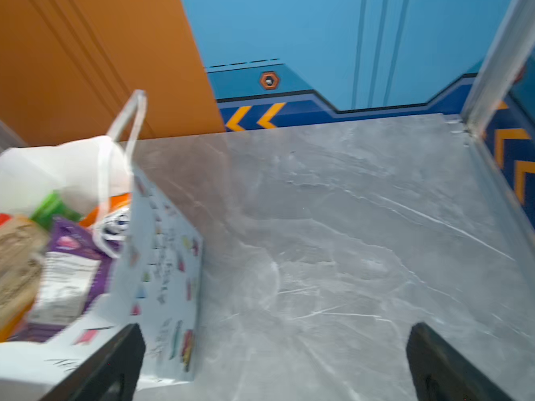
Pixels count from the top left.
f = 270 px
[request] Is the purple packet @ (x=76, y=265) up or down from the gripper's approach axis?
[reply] down
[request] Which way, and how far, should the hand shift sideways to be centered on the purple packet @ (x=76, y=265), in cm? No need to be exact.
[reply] left 19 centimetres
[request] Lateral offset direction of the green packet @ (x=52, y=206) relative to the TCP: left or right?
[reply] left
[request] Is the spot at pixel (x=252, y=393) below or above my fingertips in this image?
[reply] below
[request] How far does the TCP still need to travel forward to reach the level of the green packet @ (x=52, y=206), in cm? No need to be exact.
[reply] 22 centimetres
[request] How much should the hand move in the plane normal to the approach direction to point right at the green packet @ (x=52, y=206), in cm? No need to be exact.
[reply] left 26 centimetres, down 8 centimetres
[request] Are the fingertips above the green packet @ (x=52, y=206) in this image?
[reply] no
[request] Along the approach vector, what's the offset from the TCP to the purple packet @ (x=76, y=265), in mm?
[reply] 141 millimetres
